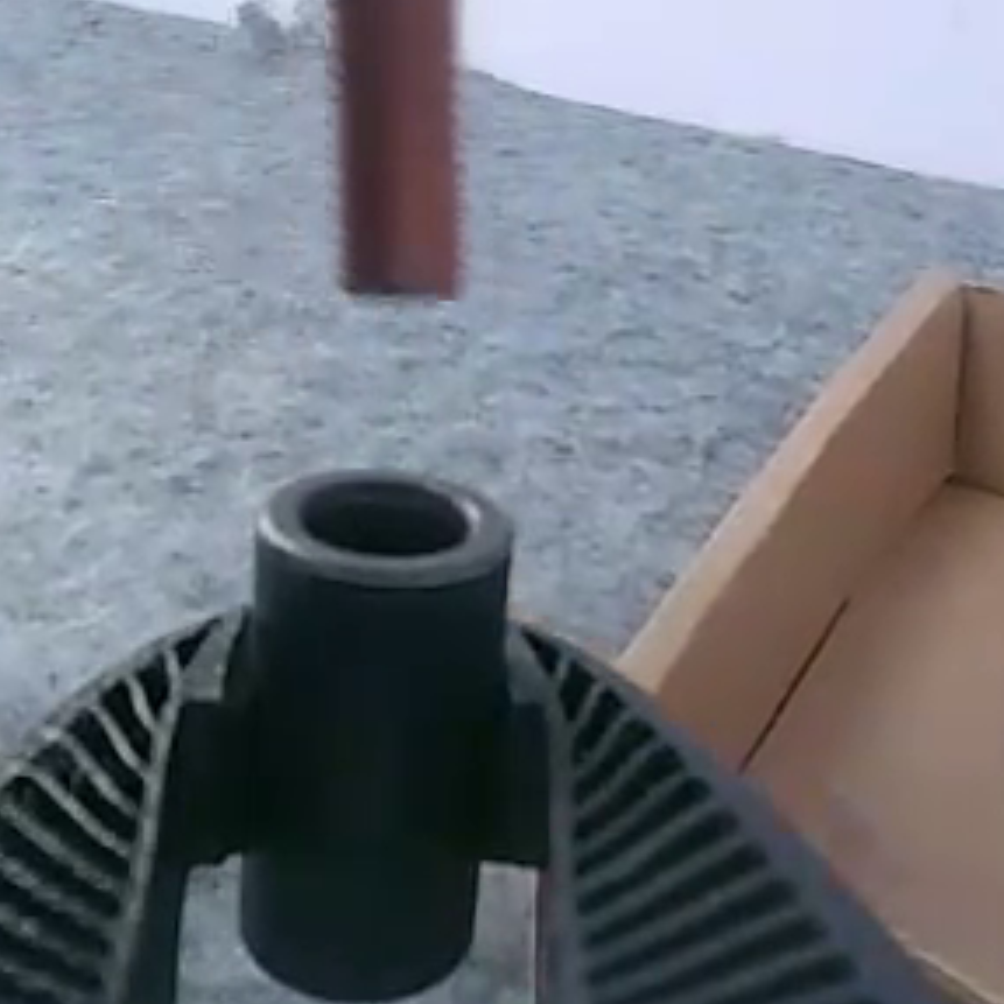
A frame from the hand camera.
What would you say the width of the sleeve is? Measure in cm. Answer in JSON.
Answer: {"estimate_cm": 1.9}
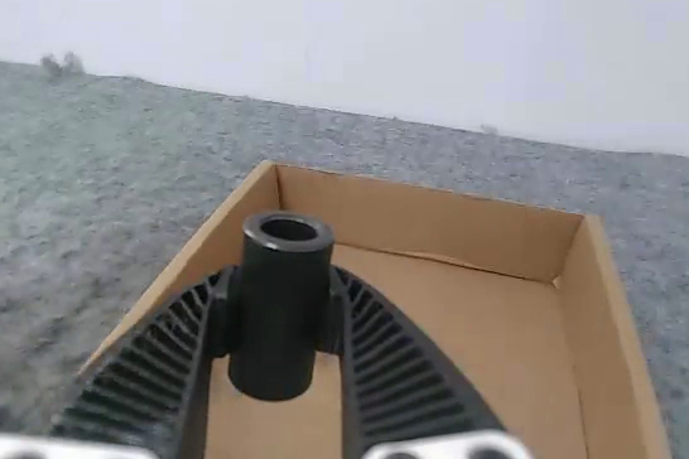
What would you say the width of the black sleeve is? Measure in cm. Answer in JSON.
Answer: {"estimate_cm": 1.8}
